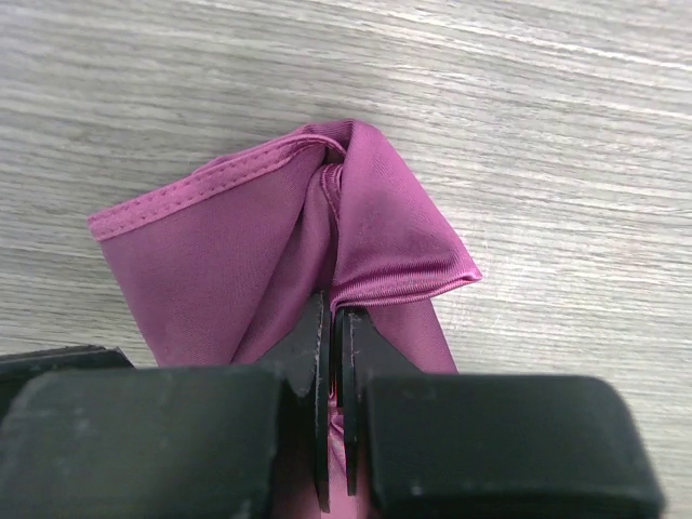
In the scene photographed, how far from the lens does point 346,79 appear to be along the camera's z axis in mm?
144

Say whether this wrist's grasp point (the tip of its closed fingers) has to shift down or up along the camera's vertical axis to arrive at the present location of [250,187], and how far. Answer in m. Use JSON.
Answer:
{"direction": "up", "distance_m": 0.041}

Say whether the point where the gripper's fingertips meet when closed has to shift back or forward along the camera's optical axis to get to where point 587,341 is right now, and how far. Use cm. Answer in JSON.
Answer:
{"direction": "forward", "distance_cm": 2.1}

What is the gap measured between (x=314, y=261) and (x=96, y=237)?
7.4 centimetres

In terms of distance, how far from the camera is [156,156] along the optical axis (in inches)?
5.62

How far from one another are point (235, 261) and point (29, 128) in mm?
82

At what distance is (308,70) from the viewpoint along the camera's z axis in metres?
0.143

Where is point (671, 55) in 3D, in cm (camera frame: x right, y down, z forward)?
(11.8, -7.4, 15.3)

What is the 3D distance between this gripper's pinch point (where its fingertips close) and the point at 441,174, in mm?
61

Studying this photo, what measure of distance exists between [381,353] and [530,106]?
11.2cm

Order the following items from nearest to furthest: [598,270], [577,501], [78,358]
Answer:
[577,501], [78,358], [598,270]

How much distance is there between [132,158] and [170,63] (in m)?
0.034

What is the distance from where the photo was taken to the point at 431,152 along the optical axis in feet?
0.496

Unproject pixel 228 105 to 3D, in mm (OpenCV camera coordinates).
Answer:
(-40, -52, 142)

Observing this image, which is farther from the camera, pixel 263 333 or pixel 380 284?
pixel 263 333

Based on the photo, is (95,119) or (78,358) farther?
(95,119)

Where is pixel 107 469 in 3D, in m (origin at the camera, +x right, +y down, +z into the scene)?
(-0.017, 0.015, 0.030)

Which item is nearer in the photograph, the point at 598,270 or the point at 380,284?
the point at 380,284

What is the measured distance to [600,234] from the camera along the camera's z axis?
0.162 metres

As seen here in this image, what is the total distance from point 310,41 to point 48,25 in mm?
83

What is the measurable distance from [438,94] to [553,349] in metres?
0.109

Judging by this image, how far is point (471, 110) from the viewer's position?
15.0cm

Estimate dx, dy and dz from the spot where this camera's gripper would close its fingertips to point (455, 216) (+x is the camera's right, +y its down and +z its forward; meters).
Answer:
(0.043, -0.034, 0.007)

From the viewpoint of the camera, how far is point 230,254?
0.134 m

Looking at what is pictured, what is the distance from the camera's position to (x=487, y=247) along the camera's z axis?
6.27 inches

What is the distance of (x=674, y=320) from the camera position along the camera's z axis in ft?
0.564

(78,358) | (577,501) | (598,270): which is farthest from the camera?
(598,270)
